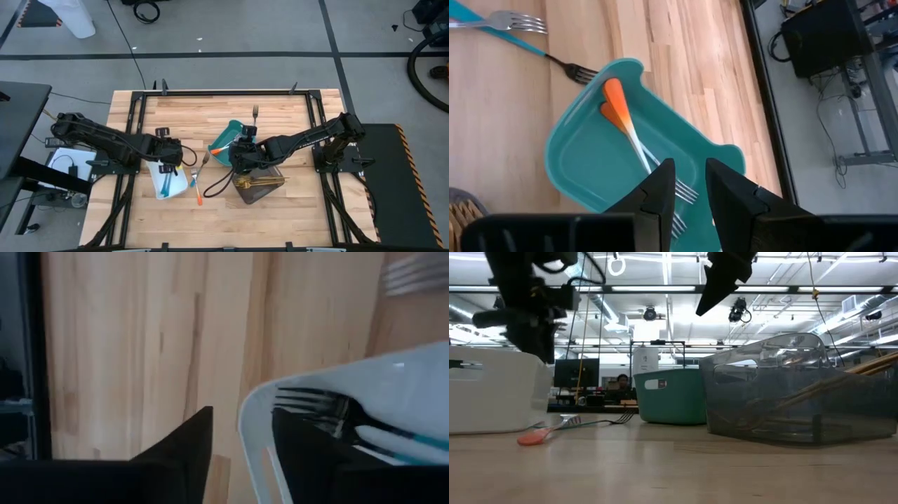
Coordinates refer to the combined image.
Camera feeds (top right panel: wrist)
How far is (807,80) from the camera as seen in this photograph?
2378 mm

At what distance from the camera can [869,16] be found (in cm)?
235.9

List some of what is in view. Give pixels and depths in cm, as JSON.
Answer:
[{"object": "teal tray", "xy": [590, 158], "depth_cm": 25.7}]

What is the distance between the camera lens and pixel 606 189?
0.259m

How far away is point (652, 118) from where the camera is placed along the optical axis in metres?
0.299

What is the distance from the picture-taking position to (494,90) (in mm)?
224

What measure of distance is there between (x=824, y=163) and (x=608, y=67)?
8.504 feet

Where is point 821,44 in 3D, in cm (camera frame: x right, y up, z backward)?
(133.6, 74.2, -199.5)

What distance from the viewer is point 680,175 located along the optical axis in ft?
1.039

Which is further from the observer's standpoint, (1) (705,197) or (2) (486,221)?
(1) (705,197)

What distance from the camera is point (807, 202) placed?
1936 millimetres

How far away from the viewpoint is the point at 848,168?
2457 millimetres

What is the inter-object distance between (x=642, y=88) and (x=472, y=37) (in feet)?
0.573

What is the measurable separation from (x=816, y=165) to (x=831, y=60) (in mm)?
979

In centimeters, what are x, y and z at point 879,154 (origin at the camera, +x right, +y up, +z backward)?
(200.0, -26.4, -215.8)

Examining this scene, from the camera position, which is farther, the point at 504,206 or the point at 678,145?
the point at 678,145

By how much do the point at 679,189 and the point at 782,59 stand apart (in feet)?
7.157

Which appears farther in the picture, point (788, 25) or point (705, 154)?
point (788, 25)
